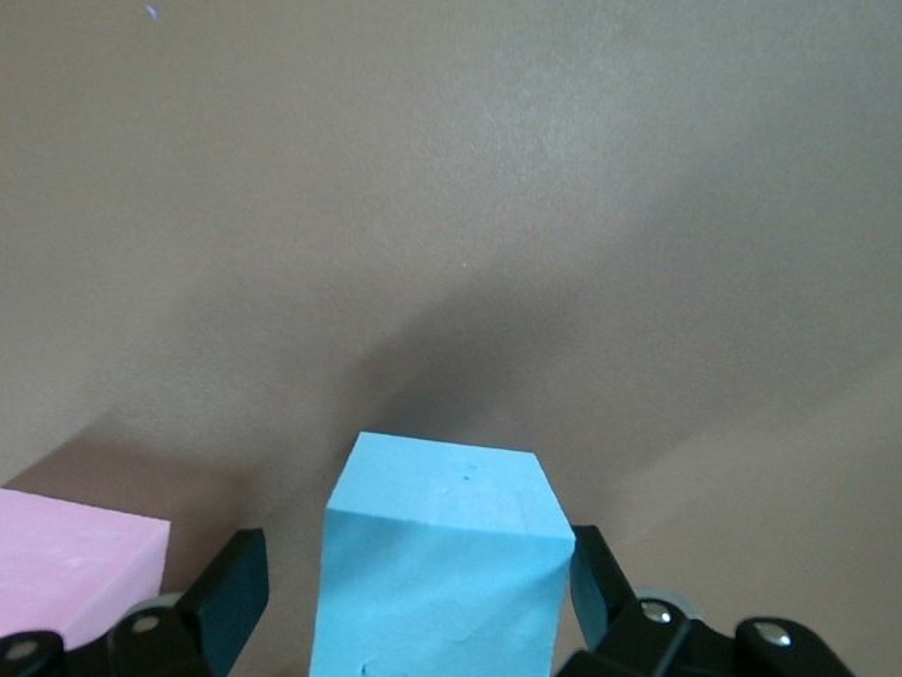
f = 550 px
When the gripper slides sideways to push the pink block at (x=79, y=564), which side of the gripper trails, left or right, from the camera's view?
right
Hit the pink block at (x=79, y=564) sideways toward the nearest side edge of the frame. Which way is that, right or left?
left
